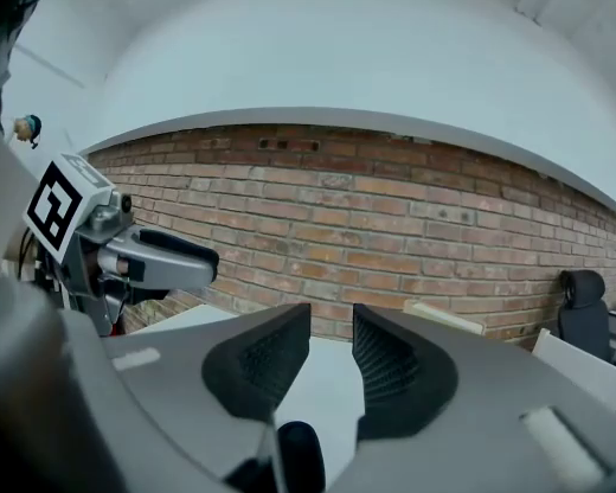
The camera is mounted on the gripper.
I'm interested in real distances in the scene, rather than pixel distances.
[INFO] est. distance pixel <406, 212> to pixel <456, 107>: 35.5 cm
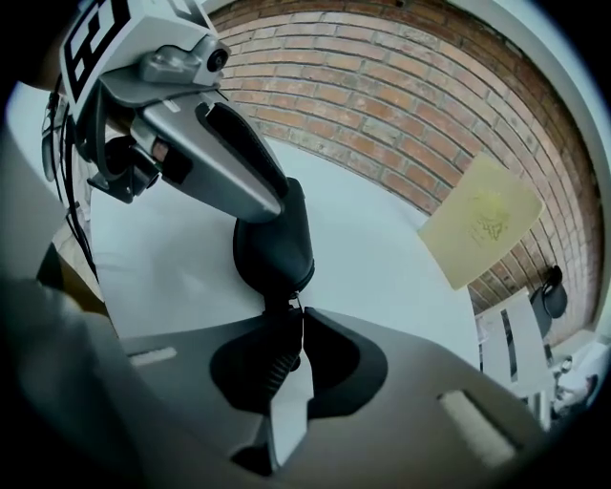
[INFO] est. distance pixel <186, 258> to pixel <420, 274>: 32.9 cm
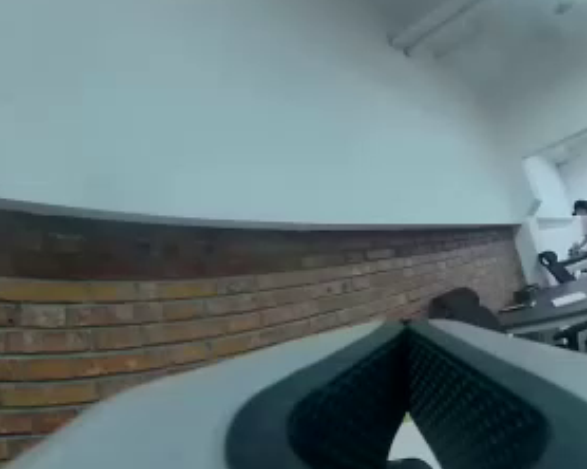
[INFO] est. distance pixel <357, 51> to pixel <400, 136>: 55.4 cm
